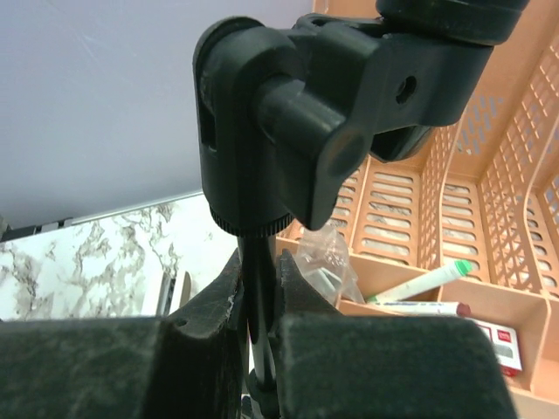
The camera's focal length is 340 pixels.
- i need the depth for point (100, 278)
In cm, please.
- It's 40 cm away.
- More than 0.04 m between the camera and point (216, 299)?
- Yes
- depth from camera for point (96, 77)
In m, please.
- It's 0.41 m away.
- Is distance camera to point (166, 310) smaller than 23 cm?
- No
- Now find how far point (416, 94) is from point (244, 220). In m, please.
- Just about 0.05 m.
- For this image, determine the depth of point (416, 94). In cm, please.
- It's 8 cm away.
